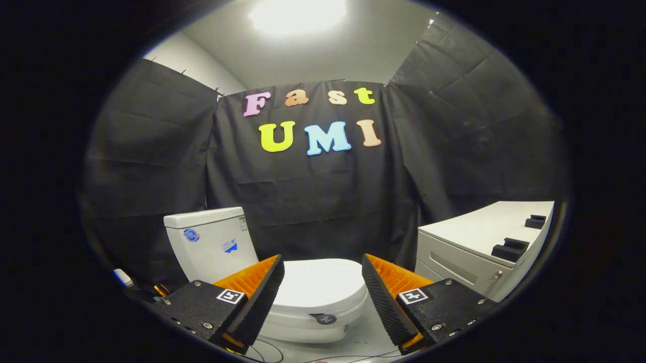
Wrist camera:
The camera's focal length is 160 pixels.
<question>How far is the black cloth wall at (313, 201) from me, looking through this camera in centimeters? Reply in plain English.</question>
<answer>The black cloth wall at (313, 201) is at a depth of 124 cm.</answer>
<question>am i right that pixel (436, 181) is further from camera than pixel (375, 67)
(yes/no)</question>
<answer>no</answer>
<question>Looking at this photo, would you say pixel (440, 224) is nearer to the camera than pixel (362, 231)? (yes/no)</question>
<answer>yes</answer>
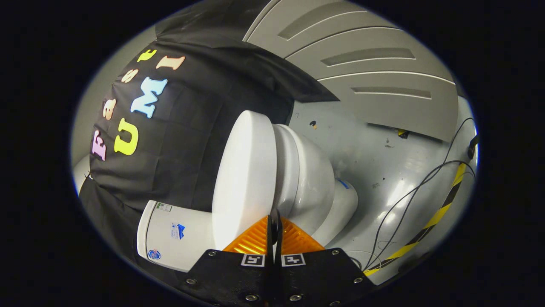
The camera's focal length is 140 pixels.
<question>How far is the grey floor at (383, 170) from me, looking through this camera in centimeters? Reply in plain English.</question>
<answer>The grey floor at (383, 170) is at a depth of 43 cm.</answer>
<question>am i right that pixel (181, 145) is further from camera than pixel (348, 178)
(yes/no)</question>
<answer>yes</answer>
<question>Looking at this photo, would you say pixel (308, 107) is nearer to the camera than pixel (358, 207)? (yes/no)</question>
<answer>no</answer>
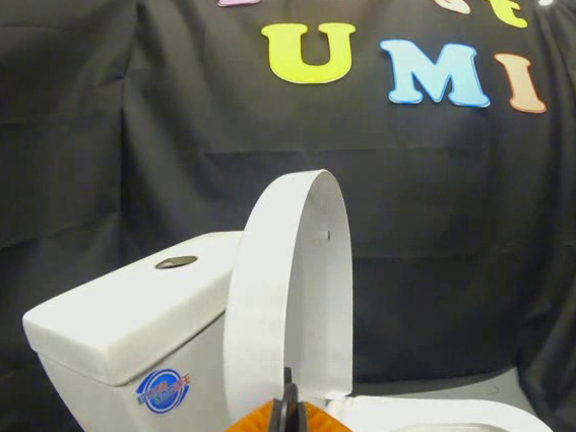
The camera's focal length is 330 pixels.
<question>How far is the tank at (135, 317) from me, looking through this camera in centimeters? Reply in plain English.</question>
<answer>The tank at (135, 317) is at a depth of 22 cm.</answer>
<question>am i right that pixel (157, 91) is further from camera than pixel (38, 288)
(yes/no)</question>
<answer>yes</answer>
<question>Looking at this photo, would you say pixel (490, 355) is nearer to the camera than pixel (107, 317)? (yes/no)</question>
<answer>no</answer>
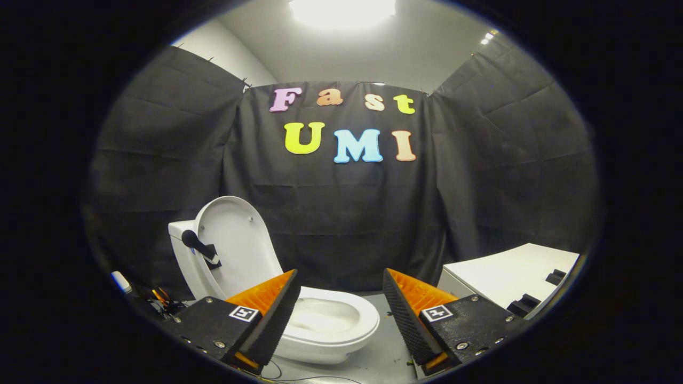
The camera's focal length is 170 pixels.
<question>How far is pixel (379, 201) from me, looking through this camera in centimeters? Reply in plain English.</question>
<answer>Pixel (379, 201) is at a depth of 121 cm.</answer>
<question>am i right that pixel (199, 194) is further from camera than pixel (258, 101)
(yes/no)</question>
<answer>no</answer>
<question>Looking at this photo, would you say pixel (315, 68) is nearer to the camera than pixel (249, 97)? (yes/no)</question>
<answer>no</answer>
